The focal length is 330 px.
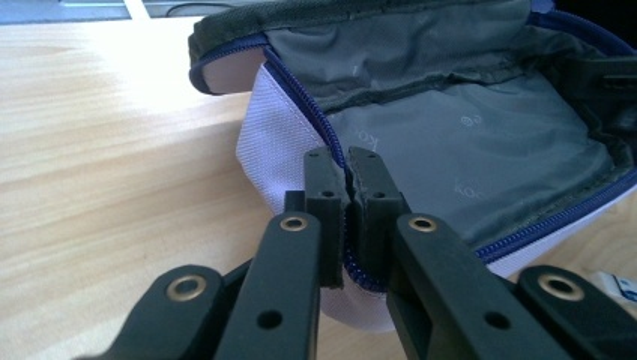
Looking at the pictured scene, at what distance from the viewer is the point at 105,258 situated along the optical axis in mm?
171

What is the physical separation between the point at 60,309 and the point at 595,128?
0.316 m

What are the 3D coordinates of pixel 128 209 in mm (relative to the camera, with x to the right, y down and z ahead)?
(-112, 17, 191)

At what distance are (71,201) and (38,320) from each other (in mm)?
65

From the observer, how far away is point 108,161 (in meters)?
0.207

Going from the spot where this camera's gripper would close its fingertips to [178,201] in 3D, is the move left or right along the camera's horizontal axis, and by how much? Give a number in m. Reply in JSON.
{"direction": "left", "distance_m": 0.097}

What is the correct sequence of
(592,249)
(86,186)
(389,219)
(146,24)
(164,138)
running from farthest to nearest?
(146,24)
(592,249)
(164,138)
(86,186)
(389,219)

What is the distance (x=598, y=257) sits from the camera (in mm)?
263

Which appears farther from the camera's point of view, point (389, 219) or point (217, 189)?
point (217, 189)

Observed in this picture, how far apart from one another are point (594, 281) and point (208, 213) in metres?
0.286

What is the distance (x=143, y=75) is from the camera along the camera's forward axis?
0.264 metres

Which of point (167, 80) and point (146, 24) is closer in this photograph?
point (167, 80)

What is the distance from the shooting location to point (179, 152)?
8.86 inches

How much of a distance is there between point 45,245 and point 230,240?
93 millimetres

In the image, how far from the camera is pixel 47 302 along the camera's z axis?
0.504ft

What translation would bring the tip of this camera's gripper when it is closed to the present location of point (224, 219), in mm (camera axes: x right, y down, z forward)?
(-68, 23, 91)

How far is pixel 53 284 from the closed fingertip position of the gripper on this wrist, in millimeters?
155

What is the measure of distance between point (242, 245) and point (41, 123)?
0.517ft

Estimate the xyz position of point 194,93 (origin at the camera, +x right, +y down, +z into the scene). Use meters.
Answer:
(-0.101, -0.070, 0.265)

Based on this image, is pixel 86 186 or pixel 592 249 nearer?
pixel 86 186

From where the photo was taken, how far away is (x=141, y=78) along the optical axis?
0.261m

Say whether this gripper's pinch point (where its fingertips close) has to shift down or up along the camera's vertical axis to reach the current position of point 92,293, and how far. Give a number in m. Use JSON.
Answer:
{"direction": "down", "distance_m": 0.054}

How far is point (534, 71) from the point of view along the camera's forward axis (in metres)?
0.230

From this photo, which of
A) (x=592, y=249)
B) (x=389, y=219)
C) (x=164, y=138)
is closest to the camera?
(x=389, y=219)

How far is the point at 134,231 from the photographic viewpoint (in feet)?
0.603

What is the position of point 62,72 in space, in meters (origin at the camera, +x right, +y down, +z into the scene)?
(-0.194, -0.081, 0.245)

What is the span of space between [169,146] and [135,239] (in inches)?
2.84
